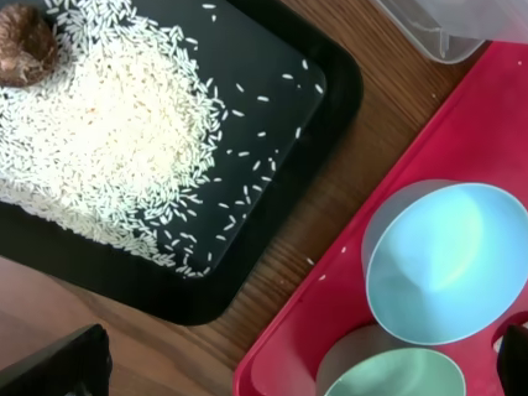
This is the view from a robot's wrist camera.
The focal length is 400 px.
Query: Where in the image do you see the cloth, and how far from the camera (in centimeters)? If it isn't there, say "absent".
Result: absent
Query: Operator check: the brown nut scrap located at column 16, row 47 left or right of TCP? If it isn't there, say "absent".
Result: I'd say left.
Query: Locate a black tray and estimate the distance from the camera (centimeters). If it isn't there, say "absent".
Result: column 281, row 53, 23.8 centimetres
